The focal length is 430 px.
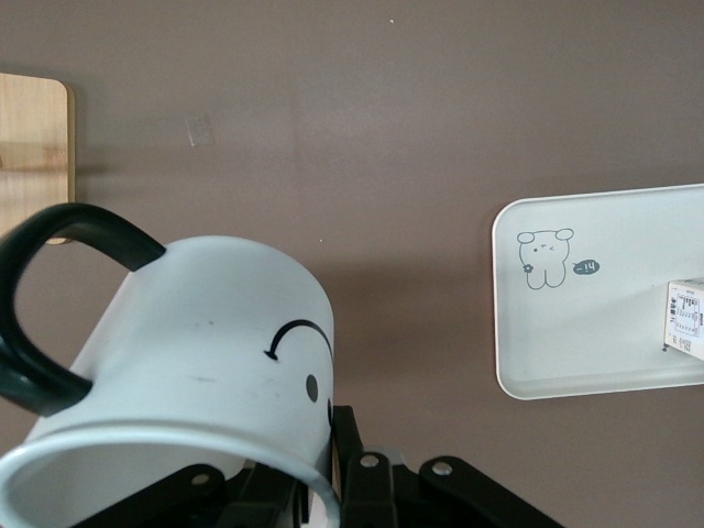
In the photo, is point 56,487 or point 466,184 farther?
point 466,184

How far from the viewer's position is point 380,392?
0.47 m

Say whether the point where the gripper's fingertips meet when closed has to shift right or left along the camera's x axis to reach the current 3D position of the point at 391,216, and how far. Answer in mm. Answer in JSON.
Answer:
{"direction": "right", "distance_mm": 47}

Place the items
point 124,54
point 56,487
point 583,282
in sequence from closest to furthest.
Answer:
point 56,487 < point 124,54 < point 583,282

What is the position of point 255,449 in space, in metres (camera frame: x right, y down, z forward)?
(-0.024, 0.044, 0.103)

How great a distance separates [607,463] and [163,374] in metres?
0.55

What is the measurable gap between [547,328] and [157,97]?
46.7cm

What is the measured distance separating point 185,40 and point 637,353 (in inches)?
22.54

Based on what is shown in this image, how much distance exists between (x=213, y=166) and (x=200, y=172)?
0.01m

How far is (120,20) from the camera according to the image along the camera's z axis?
0.41 meters

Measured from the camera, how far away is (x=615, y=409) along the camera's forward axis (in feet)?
1.57

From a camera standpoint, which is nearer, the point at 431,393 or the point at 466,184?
the point at 466,184

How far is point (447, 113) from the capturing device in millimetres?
422

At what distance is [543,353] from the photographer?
1.521ft

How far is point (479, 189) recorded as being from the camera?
0.43 metres

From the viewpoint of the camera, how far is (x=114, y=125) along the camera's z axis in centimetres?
42.1

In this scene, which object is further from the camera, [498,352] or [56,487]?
[498,352]

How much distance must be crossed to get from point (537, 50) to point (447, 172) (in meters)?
0.14

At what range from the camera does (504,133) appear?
426mm

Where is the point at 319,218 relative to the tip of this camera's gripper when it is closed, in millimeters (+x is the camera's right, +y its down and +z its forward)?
(-27, -114, 274)

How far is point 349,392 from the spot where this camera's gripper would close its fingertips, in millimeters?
315

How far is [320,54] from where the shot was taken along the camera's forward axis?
16.22 inches

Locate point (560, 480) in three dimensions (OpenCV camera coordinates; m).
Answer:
(0.239, 0.246, 0.491)

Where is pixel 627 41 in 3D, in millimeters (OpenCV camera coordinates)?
(265, -222, 412)

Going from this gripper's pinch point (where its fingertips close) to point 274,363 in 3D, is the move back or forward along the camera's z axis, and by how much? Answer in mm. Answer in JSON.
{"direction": "back", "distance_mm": 41}

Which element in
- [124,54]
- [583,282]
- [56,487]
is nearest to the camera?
[56,487]

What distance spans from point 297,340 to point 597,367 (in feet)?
1.46
